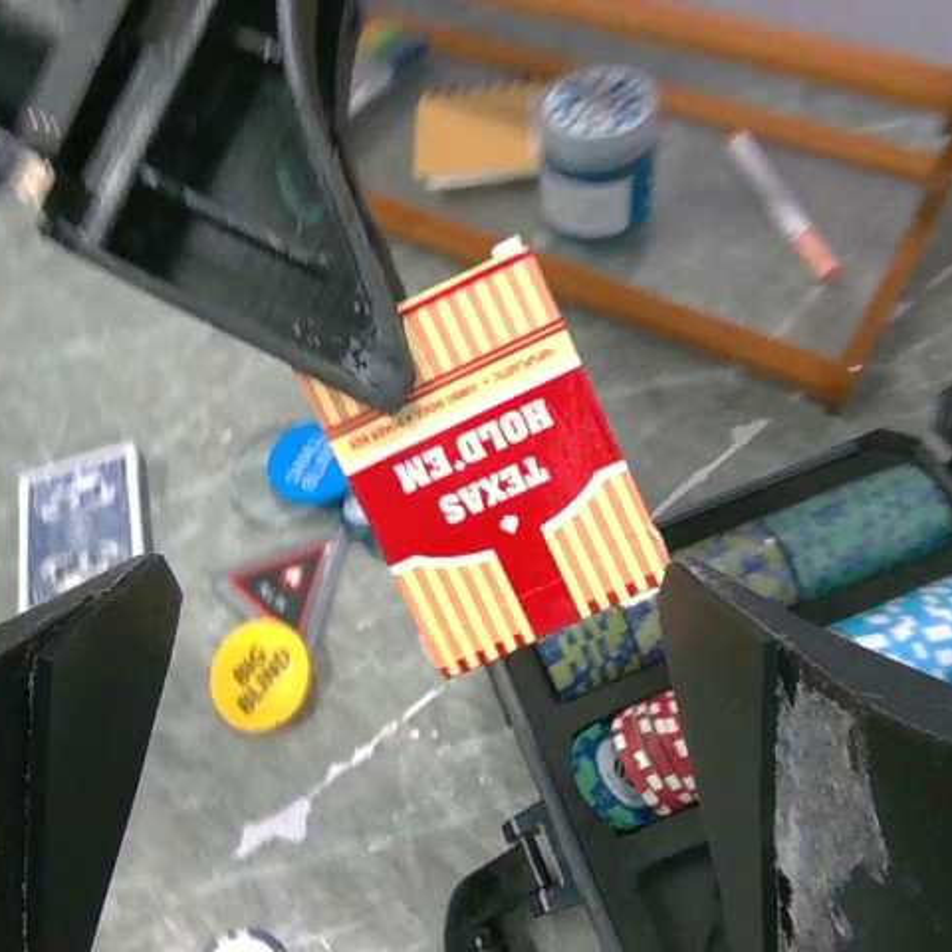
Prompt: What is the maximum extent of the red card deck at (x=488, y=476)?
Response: 8.9cm

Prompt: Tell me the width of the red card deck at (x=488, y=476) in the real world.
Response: 6.4cm

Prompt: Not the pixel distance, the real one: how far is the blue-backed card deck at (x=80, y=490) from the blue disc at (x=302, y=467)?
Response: 12.4cm

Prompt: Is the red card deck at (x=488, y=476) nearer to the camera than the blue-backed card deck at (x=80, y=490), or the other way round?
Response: the red card deck

